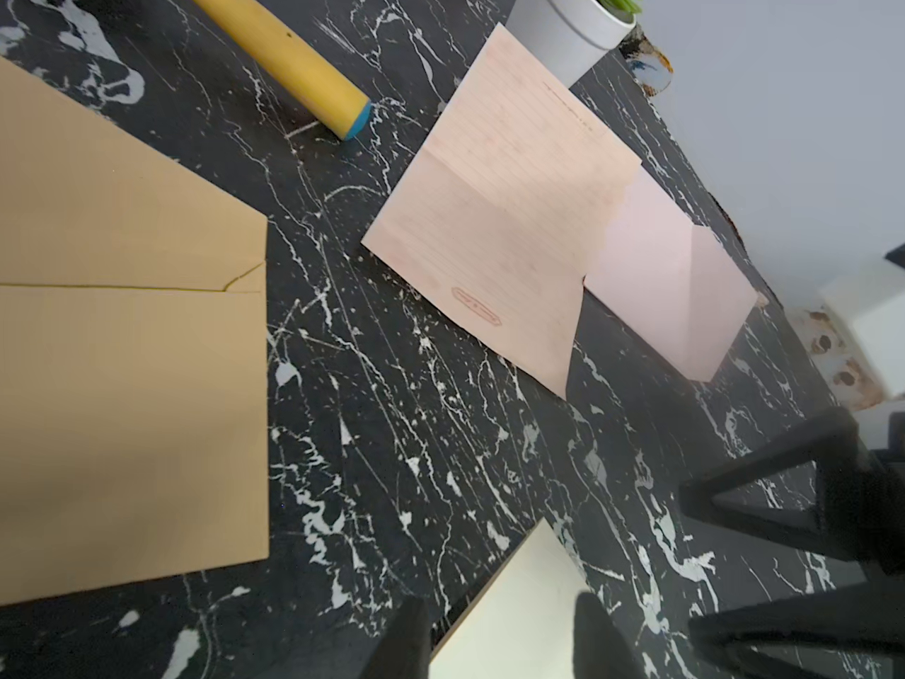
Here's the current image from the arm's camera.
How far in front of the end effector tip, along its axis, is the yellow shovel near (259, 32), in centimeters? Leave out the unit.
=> 20.0
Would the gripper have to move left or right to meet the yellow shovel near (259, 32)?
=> left
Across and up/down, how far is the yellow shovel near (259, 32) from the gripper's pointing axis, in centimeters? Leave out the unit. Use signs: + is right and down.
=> -11.5, -11.2
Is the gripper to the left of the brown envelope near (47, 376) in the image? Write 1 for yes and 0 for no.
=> 0
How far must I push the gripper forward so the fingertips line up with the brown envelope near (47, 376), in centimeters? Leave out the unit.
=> 6.5
